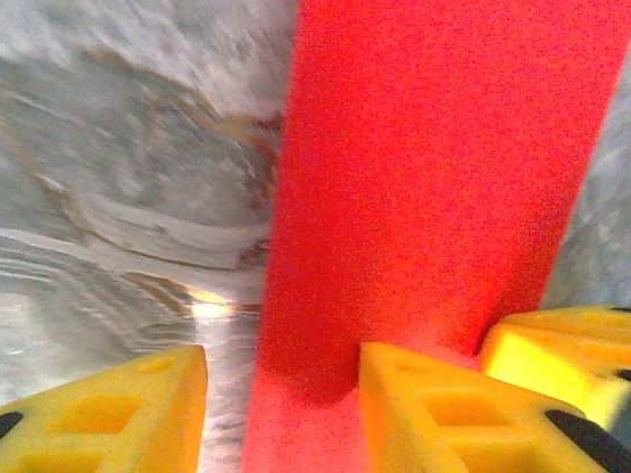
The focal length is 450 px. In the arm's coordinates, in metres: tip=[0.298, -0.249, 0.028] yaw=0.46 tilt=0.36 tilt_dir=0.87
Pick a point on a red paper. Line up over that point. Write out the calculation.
Red paper: at (439, 142)
Spot straight below the gripper: (263, 336)
Offset right in the image ~ 0.041 m
Offset up in the image ~ 0.043 m
Image right, in the arm's axes = (cos(yaw), sin(yaw)) = (cos(0.46), sin(0.46)) = (0.896, 0.444)
Image up, in the arm's axes = (-sin(yaw), cos(yaw)) = (-0.444, 0.896)
Move = offset right * image right + offset up * image up = 0.041 * (0.896, 0.444) + 0.043 * (-0.444, 0.896) = (0.018, 0.057) m
New position = tip + move = (0.298, -0.249) + (0.018, 0.057) = (0.316, -0.192) m
Length of the move = sqrt(0.018**2 + 0.057**2) = 0.060 m
Lined up to begin with (within 0.02 m)? 0.060 >= 0.02, so no
